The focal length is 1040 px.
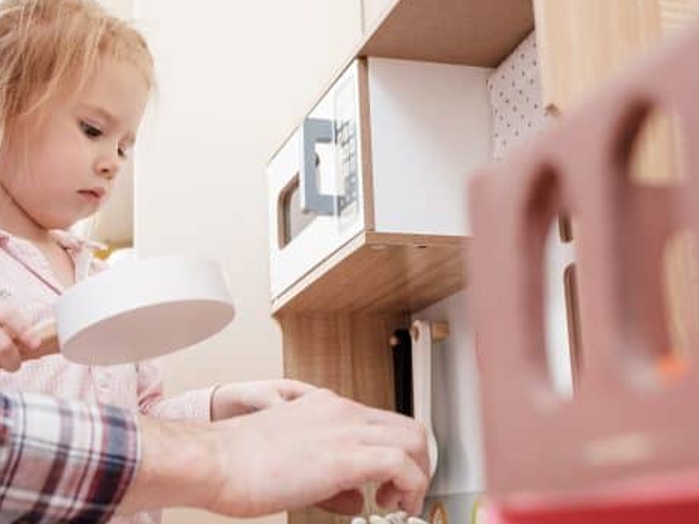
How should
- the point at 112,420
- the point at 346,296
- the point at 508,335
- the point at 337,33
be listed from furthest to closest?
the point at 337,33 → the point at 346,296 → the point at 112,420 → the point at 508,335

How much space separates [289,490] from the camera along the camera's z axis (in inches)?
26.4

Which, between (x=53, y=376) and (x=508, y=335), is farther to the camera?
(x=53, y=376)

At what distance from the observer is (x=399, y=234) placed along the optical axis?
1307 mm

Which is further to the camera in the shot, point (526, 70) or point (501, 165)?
point (526, 70)

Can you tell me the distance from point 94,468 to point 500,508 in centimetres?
32

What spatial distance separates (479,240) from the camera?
417 millimetres

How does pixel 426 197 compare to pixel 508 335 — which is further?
pixel 426 197

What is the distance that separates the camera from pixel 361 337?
1739 millimetres

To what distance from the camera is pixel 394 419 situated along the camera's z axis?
0.75 m

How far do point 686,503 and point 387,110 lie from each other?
3.18ft

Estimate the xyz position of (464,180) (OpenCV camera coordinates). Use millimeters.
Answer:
(148, -105, 1358)

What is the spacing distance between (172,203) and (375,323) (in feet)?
1.31

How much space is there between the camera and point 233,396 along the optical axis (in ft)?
4.11

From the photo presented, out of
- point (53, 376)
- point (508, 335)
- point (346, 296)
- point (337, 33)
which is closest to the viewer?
point (508, 335)

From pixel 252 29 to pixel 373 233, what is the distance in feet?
2.45

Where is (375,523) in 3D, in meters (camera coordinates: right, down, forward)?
(0.03, 0.33, 1.32)

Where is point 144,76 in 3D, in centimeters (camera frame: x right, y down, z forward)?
(-27, -24, 136)

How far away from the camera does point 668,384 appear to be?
0.32 m

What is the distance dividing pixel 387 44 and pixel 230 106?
22.0 inches

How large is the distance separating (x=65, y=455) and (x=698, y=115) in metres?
0.45

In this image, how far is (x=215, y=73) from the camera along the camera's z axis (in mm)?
1857

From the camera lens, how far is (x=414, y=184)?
4.39 feet
